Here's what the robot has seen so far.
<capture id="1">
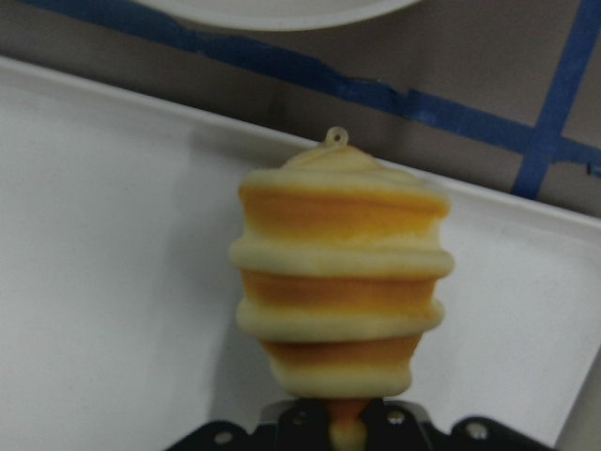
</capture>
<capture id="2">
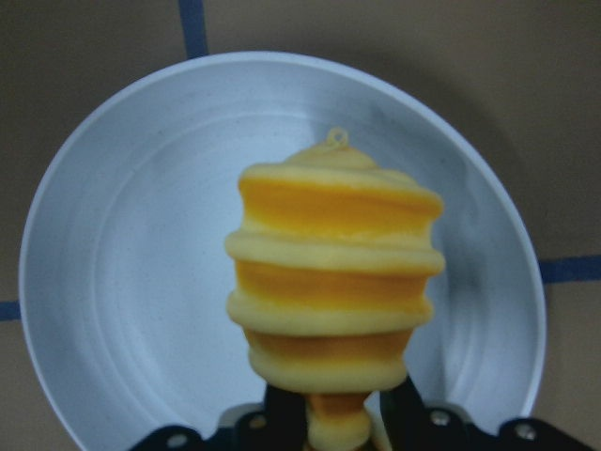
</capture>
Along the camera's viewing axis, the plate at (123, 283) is 19.5 centimeters out.
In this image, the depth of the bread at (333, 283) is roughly 10.7 centimeters.
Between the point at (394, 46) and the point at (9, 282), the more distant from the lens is the point at (9, 282).
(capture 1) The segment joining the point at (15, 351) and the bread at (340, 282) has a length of 13.9 centimeters.
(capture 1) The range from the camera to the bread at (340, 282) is 10.7 centimeters.
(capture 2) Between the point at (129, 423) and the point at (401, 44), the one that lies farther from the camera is the point at (129, 423).
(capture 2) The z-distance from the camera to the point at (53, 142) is 19.2 centimeters.
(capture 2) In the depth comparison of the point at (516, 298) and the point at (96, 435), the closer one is the point at (516, 298).
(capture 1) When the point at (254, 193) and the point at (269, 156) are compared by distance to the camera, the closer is the point at (254, 193).
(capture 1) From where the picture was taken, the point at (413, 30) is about 14.4 centimeters away.
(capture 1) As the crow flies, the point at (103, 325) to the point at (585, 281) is 18.3 centimeters.
